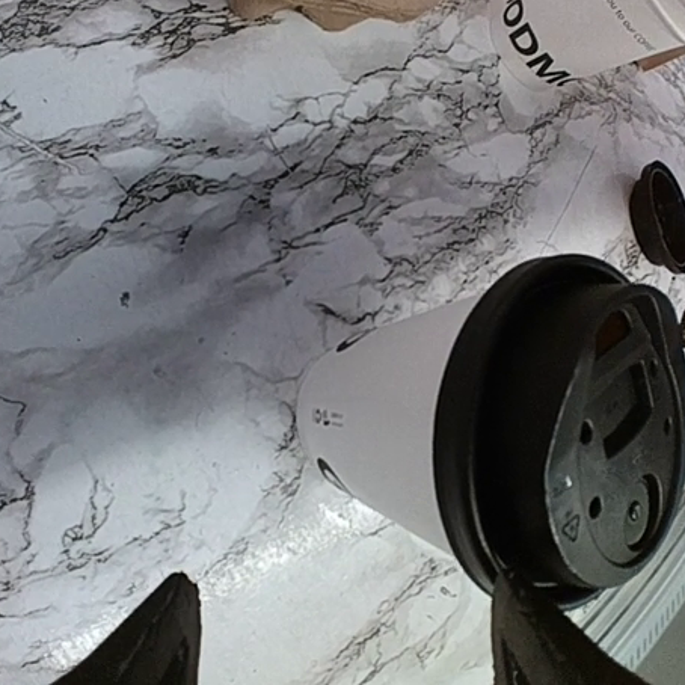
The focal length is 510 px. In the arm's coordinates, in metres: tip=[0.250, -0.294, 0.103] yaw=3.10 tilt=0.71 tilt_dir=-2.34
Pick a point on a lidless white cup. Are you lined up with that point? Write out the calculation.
Lidless white cup: at (590, 17)
Spot straight below the gripper: (215, 499)
Offset right in the picture ≈ 0.168 m
Offset up in the picture ≈ 0.226 m
Picture right, in the arm's axes = (cos(yaw), sin(yaw)) = (cos(3.10), sin(3.10)) = (-0.999, 0.042)
Picture up, in the arm's axes = (-sin(yaw), cos(yaw)) = (-0.042, -0.999)
Move = offset right × picture right + offset up × picture up = 0.168 × (-0.999, 0.042) + 0.226 × (-0.042, -0.999) = (-0.177, -0.219) m
Target = tip + move = (0.250, -0.294) + (-0.177, -0.219) = (0.073, -0.513) m
Distance to move = √((-0.177)² + (-0.219)²) = 0.282 m
Lined up (within 0.02 m)? 0.282 ≥ 0.02, so no
